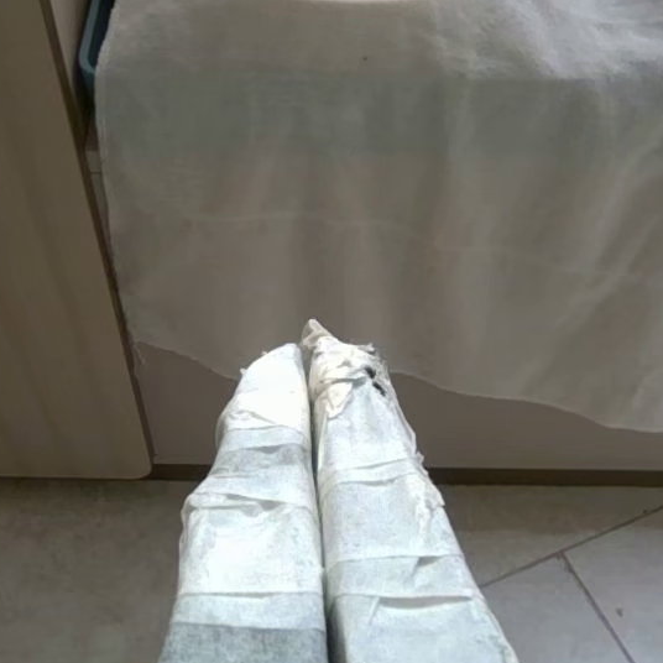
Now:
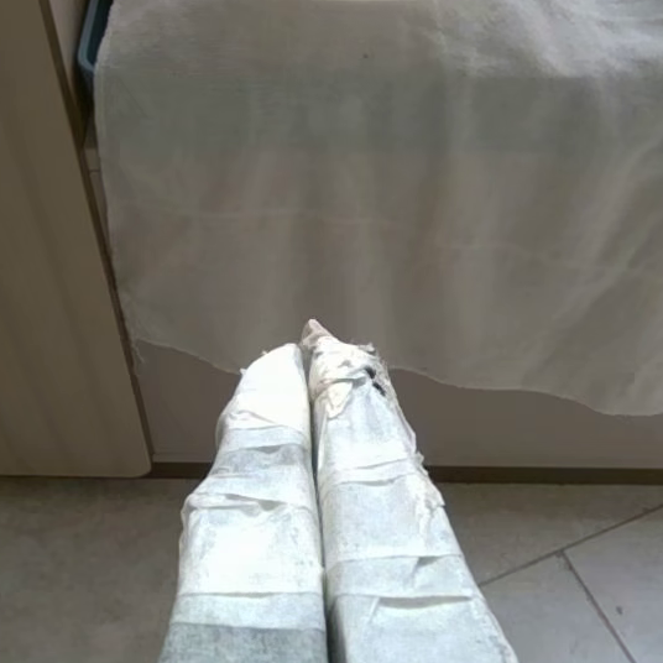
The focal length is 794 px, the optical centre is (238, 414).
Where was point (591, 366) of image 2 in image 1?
[591, 368]
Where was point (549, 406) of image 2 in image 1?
[549, 407]
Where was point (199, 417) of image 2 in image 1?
[200, 420]
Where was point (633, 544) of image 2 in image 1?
[633, 546]
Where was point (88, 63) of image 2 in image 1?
[89, 66]
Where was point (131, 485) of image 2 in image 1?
[132, 487]
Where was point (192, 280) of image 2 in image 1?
[192, 281]
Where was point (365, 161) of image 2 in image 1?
[365, 163]
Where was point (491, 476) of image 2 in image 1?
[492, 478]
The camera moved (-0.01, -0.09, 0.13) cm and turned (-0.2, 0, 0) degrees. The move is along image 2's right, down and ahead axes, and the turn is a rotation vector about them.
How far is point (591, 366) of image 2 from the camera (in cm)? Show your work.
Same point in image 1: (591, 368)
Lens distortion: small
Without the rotation = (591, 368) rotated by (0.2, 0, 0) degrees = (591, 365)
Disparity in y = 365 - 366 = -1 px, too small to triangulate
Depth by eye ~ 54.5 cm
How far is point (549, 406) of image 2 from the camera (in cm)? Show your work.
Same point in image 1: (549, 407)
Lens distortion: small
Without the rotation = (549, 407) rotated by (0.2, 0, 0) degrees = (549, 404)
Disparity in y = 404 - 406 = -2 px, too small to triangulate
Depth by eye ~ 62.1 cm
